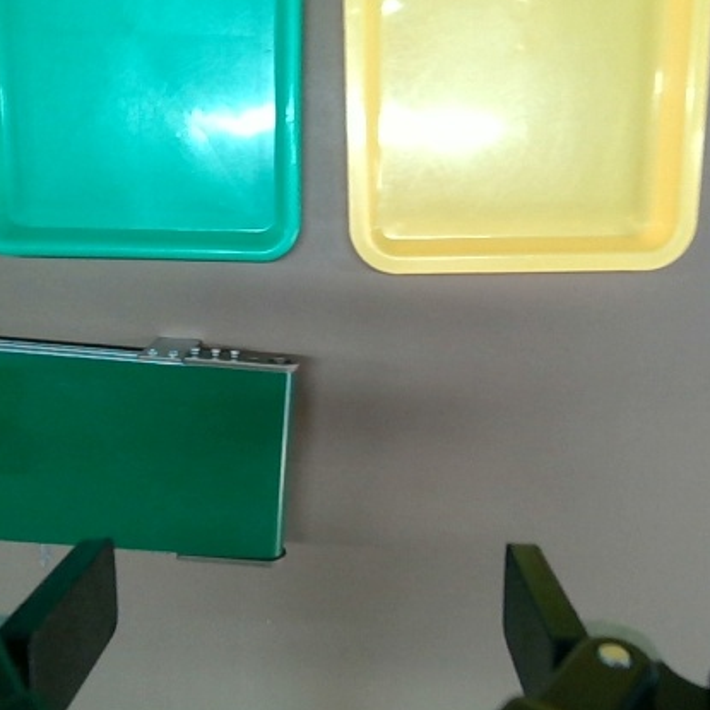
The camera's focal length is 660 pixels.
Q: In the image, to point at the yellow tray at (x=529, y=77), up or down for the end effector?
A. down
B. up
A: B
Q: What's the forward offset of the yellow tray from the fingertips along the tool axis?
A. 17.1 centimeters
B. 36.7 centimeters
A: B
Q: Lateral offset, tool tip to the yellow tray?
A. 14.4 centimeters right
B. 14.4 centimeters left
A: A
